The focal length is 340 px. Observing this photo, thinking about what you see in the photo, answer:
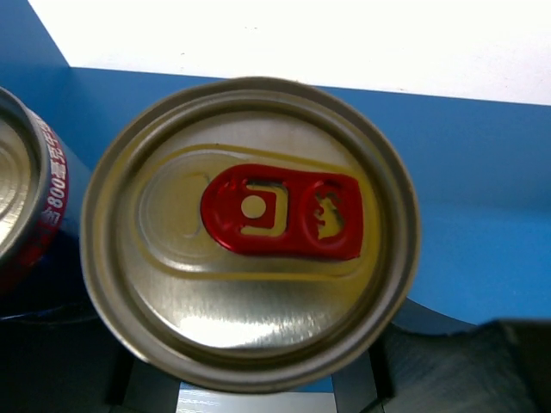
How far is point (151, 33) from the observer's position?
0.263m

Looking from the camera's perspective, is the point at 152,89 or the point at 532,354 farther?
the point at 152,89

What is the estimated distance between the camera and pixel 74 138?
214mm

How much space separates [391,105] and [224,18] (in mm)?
155

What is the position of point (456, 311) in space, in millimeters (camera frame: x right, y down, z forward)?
(106, 59, 193)

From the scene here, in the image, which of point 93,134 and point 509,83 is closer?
point 93,134

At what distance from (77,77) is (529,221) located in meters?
0.320

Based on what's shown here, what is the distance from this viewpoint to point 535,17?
307 mm

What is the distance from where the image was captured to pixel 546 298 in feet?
0.658

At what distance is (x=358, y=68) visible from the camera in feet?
0.874

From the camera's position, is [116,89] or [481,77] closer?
[116,89]

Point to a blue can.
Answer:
(34,206)

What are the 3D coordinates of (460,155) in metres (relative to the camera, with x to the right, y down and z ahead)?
(0.130, -0.037, 0.234)

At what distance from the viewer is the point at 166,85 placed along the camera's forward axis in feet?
0.774

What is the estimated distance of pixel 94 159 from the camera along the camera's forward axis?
0.689 feet

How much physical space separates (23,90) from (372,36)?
25.5 centimetres

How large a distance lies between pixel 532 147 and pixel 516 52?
0.104m

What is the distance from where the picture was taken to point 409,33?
287mm

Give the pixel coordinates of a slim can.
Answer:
(250, 232)
